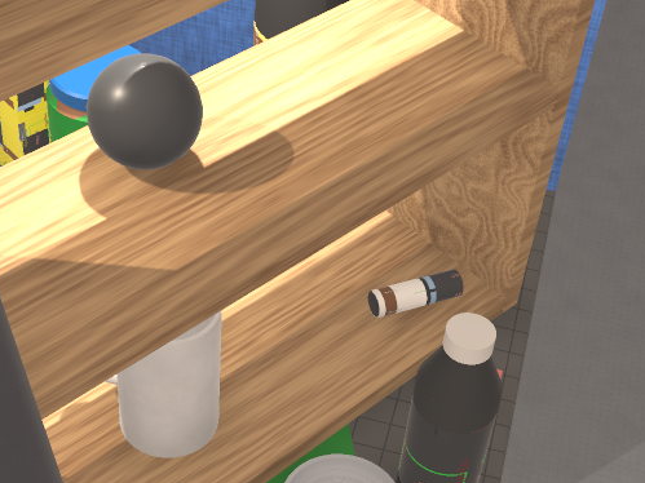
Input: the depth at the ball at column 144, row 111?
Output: 27.8 inches
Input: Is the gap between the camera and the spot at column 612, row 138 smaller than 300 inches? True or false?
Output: true
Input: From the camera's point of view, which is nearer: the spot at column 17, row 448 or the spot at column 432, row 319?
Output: the spot at column 17, row 448
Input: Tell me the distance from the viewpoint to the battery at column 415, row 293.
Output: 37.4 inches
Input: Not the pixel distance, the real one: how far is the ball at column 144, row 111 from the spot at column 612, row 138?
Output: 80.7 inches
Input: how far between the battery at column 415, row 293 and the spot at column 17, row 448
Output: 19.3 inches
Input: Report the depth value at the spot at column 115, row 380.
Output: 33.6 inches
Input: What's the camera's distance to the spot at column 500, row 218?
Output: 37.2 inches
